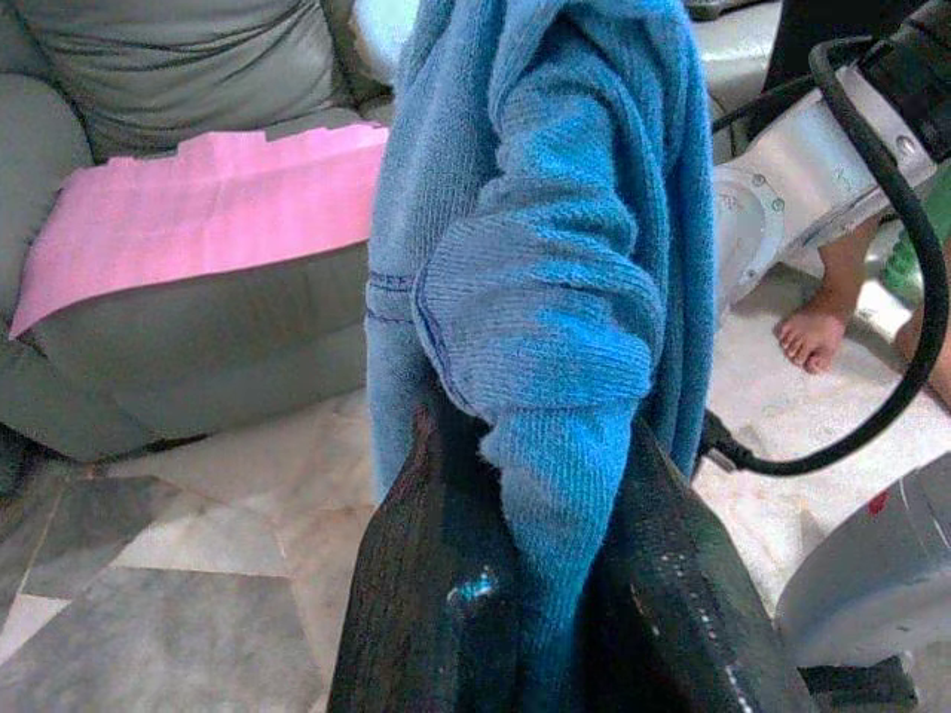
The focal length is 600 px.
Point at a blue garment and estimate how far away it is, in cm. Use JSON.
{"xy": [543, 238], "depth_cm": 6.6}
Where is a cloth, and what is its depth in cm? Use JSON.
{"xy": [242, 201], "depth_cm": 88.2}
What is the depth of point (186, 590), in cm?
92.7
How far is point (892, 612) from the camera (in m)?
0.376
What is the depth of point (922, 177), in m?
0.233
